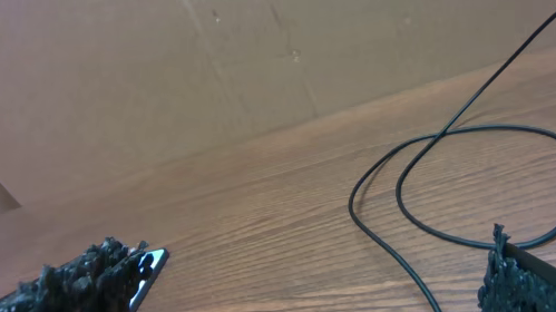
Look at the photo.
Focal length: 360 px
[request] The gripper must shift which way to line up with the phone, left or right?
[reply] The phone? left.
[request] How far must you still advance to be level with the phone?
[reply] About 0.277 m along the axis.
